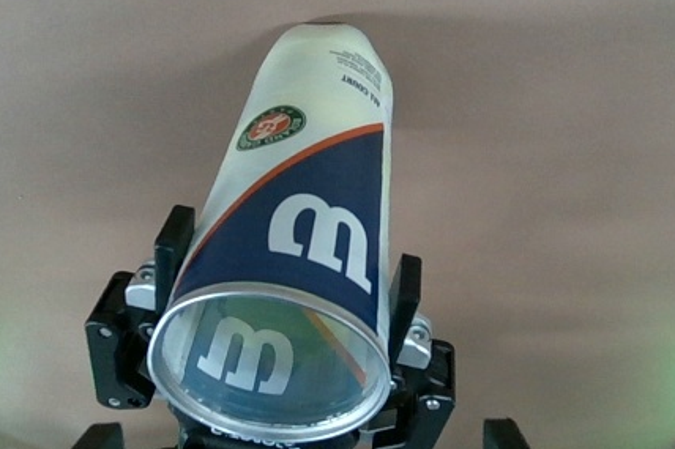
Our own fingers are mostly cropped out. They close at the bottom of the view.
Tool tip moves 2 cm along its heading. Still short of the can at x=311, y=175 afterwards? yes
